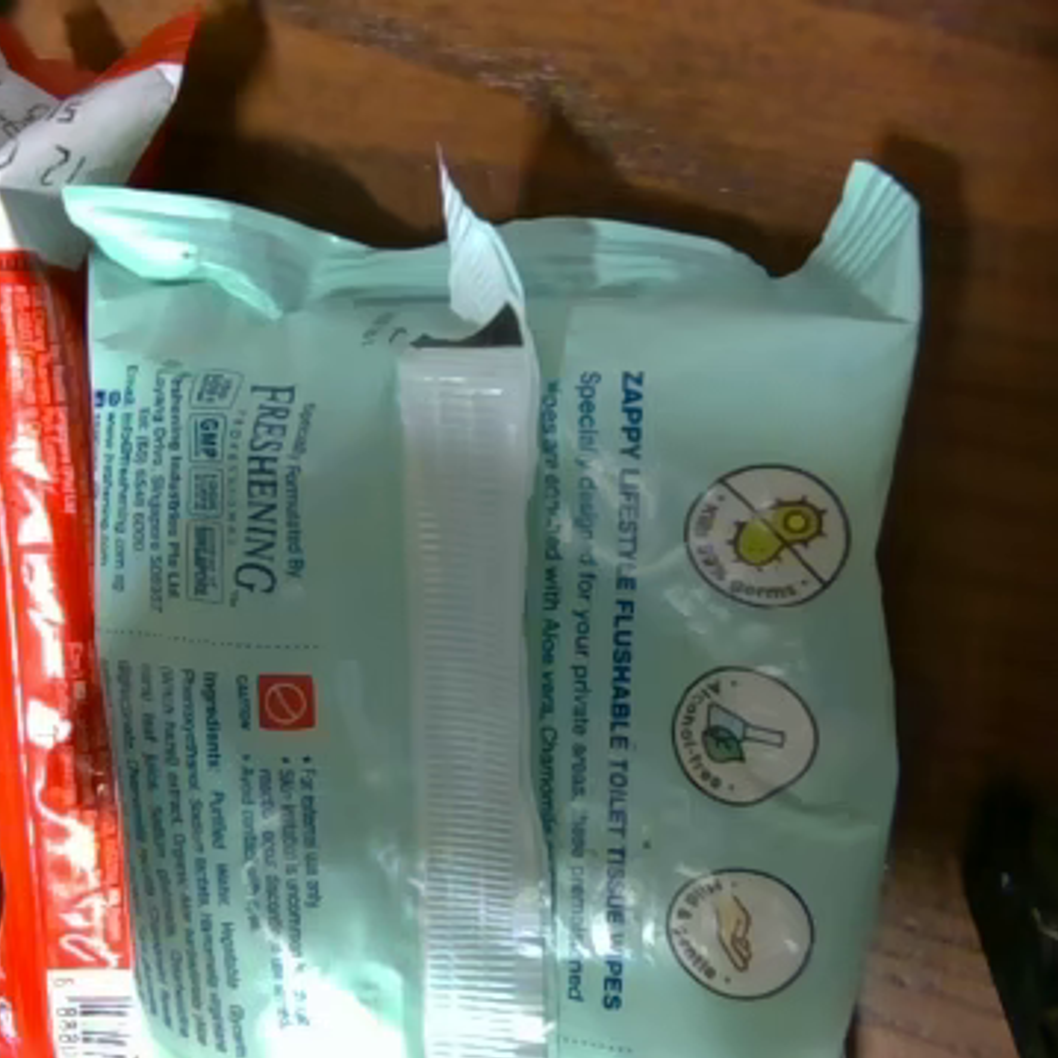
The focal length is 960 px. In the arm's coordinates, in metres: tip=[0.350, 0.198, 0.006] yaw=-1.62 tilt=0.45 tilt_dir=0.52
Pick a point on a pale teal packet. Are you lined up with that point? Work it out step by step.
Pale teal packet: at (310, 408)
Going straight down, the gripper lands at: (461, 877)
Gap right in the picture ≈ -0.011 m
Gap up in the picture ≈ 0.046 m
Picture right, in the arm's axes = (cos(yaw), sin(yaw)) = (cos(-1.62), sin(-1.62)) = (-0.049, -0.999)
Picture up, in the arm's axes = (-sin(yaw), cos(yaw)) = (0.999, -0.049)
Move = gap right × picture right + gap up × picture up = -0.011 × (-0.049, -0.999) + 0.046 × (0.999, -0.049) = (0.046, 0.009) m
Goal = tip + move = (0.350, 0.198) + (0.046, 0.009) = (0.396, 0.207) m
Distance to move = √(0.046² + 0.009²) = 0.047 m
Lined up (within 0.02 m)? 0.047 ≥ 0.02, so no
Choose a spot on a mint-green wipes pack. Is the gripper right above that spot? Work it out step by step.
Mint-green wipes pack: at (455, 682)
Going straight down, the gripper lands at: (461, 877)
Gap right in the picture ≈ 0.002 m
Gap up in the picture ≈ 0.022 m
Picture right, in the arm's axes = (cos(yaw), sin(yaw)) = (cos(-1.62), sin(-1.62)) = (-0.049, -0.999)
Picture up, in the arm's axes = (-sin(yaw), cos(yaw)) = (0.999, -0.049)
Move = gap right × picture right + gap up × picture up = 0.002 × (-0.049, -0.999) + 0.022 × (0.999, -0.049) = (0.022, -0.003) m
Goal = tip + move = (0.350, 0.198) + (0.022, -0.003) = (0.372, 0.195) m
Distance to move = √(0.022² + (-0.003)²) = 0.022 m
Lined up (within 0.02 m)? 0.022 ≥ 0.02, so no
